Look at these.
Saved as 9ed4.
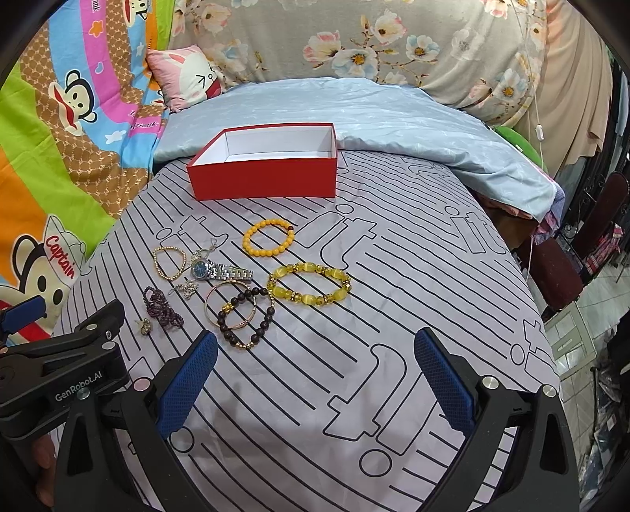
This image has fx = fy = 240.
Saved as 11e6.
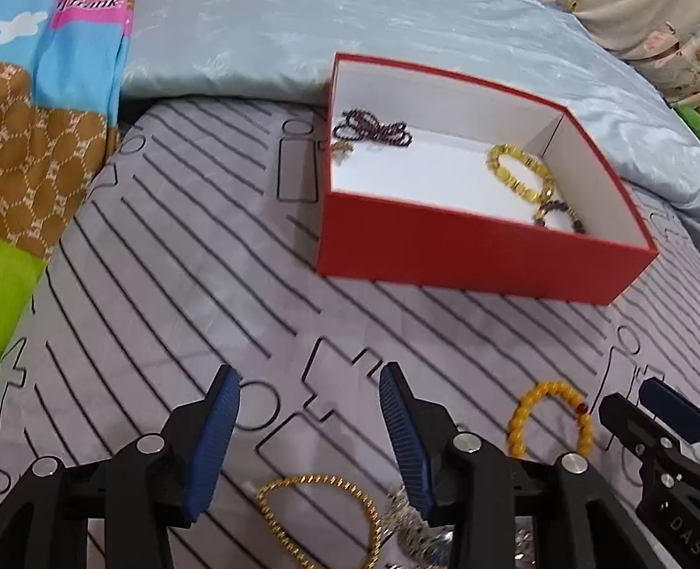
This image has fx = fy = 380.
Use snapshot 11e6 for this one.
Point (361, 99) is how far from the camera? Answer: ~0.301 metres
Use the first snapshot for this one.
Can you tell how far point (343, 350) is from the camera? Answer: ~0.208 metres
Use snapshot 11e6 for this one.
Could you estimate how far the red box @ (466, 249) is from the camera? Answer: ~0.193 metres
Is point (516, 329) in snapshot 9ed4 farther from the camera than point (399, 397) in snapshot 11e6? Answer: Yes
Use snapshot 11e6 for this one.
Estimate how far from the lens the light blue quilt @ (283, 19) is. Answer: ~0.370 metres
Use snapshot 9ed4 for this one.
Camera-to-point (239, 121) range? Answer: ~0.545 metres
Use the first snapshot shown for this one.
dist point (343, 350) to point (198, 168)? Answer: ~0.318 metres
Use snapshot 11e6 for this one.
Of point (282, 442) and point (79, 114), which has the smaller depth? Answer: Point (282, 442)
